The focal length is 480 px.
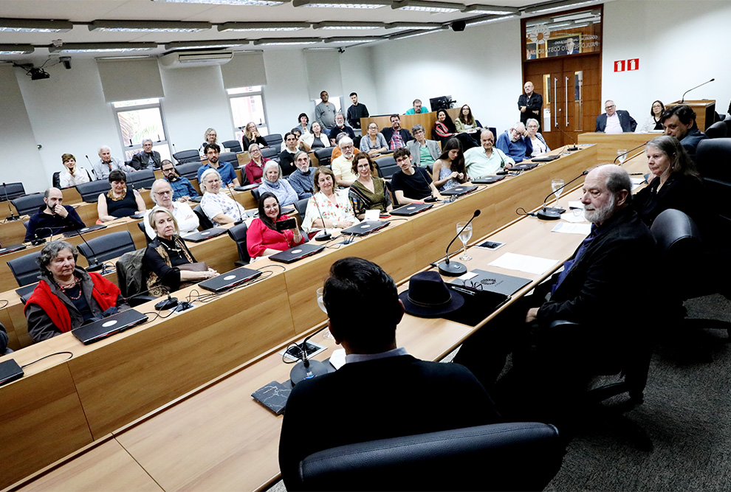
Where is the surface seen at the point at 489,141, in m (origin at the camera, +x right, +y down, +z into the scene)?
(1.45, -1.23, 5.68)

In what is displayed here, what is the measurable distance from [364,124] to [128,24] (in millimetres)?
5936

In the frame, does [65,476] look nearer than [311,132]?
Yes

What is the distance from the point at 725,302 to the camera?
11.5 feet

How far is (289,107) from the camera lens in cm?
1324

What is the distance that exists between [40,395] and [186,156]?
29.8ft

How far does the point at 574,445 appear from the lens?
7.53 ft

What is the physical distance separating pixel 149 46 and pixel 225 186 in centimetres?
399

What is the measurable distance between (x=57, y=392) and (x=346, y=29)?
9374 millimetres

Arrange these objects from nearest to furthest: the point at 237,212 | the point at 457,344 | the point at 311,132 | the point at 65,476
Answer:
the point at 65,476 → the point at 457,344 → the point at 237,212 → the point at 311,132

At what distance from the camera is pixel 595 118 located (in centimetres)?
1039

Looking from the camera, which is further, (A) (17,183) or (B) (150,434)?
(A) (17,183)

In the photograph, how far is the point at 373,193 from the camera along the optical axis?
15.4ft

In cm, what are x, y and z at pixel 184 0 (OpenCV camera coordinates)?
(-207, -281, 554)

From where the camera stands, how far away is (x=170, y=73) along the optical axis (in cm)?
1112

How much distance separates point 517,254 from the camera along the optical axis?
289 centimetres

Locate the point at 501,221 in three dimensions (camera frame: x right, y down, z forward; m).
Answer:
(1.40, -0.25, 4.96)

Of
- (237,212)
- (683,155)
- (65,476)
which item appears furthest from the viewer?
(237,212)

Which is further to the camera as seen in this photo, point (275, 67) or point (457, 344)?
point (275, 67)

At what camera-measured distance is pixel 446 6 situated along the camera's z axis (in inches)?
319

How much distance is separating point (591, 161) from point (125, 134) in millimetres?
9694

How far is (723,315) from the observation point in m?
3.34

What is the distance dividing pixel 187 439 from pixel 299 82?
42.2 ft
